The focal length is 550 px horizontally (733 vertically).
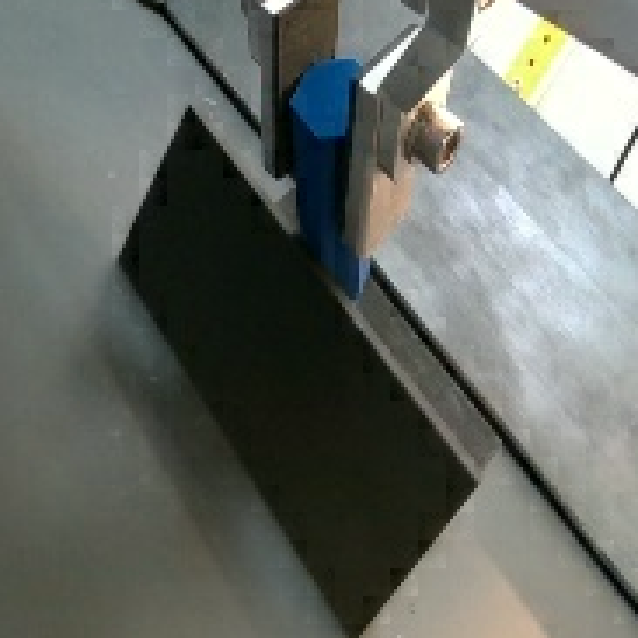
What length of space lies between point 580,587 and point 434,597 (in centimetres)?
14.3

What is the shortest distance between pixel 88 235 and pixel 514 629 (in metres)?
0.190

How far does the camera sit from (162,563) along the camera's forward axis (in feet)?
0.399

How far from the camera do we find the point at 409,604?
0.578ft

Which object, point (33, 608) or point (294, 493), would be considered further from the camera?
point (294, 493)

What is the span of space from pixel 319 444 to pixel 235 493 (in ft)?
0.084

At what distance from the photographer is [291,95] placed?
138 mm

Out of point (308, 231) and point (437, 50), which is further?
point (308, 231)

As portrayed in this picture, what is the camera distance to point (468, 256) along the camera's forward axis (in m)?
0.400

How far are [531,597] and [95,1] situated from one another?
38.2cm

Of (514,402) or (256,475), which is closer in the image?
(256,475)

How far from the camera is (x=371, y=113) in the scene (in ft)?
0.369

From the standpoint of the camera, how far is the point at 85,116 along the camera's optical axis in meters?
0.240

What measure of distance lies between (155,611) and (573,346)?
1.113 feet

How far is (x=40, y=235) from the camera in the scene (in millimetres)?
164

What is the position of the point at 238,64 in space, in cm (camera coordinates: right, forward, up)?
(-6.9, 45.8, 16.3)

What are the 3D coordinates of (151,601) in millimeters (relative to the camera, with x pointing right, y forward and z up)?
(-35, 114, -44)

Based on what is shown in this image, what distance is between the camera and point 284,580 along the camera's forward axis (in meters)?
0.145

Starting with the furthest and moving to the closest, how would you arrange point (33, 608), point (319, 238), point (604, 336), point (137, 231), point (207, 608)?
point (604, 336) > point (137, 231) > point (319, 238) > point (207, 608) > point (33, 608)

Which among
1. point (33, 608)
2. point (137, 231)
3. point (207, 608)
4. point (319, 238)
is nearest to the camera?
point (33, 608)

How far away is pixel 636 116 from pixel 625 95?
0.018 metres

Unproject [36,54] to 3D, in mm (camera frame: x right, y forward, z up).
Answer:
(-133, 247, 94)

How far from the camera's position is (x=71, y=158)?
0.207 meters
